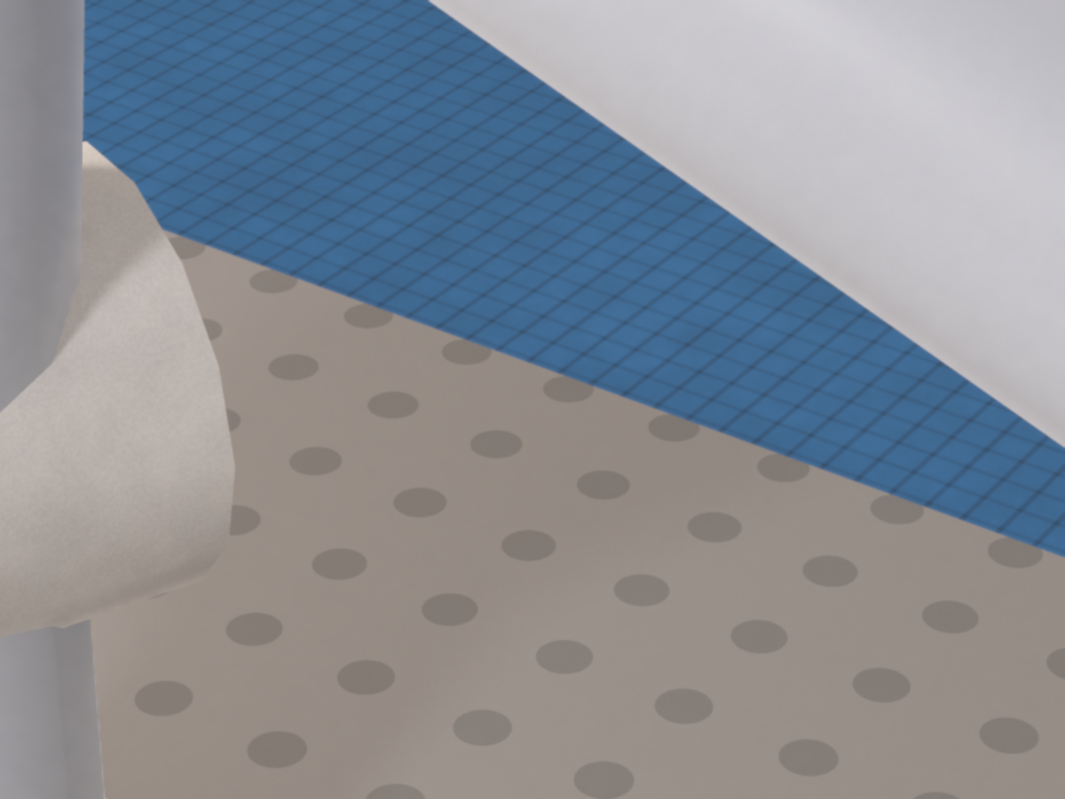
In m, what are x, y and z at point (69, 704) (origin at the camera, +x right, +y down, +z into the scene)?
(-0.101, 0.067, 0.729)

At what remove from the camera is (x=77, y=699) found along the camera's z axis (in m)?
0.733

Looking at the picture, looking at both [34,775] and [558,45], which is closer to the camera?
[558,45]

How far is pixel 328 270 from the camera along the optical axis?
2537 millimetres

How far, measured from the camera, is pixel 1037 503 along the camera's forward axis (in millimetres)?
2269

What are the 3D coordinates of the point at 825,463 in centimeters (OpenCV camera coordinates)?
(20.4, 4.5, 231.0)

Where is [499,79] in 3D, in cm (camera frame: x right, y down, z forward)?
(-2.8, -27.1, 281.6)

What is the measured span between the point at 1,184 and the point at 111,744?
1.004ft

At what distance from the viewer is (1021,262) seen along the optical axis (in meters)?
0.499

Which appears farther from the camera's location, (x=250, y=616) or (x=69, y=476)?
(x=250, y=616)

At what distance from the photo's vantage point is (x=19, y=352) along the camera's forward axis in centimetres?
66.4

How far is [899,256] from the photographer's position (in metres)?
0.510

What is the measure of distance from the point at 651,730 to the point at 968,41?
44.5cm

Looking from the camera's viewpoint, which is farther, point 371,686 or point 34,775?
point 371,686

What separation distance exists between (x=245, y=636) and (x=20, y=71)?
35.3 centimetres

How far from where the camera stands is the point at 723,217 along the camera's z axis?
2.611 meters

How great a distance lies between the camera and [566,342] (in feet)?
8.032

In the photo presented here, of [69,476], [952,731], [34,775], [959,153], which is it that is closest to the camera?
[959,153]

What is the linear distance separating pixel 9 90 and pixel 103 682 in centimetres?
34.0

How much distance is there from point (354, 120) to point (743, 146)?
88.71 inches

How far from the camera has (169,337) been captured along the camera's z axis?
68.7 centimetres

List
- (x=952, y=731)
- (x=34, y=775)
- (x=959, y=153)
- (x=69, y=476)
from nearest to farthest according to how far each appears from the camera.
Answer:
(x=959, y=153) < (x=69, y=476) < (x=34, y=775) < (x=952, y=731)

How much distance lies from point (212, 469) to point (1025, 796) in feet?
0.961
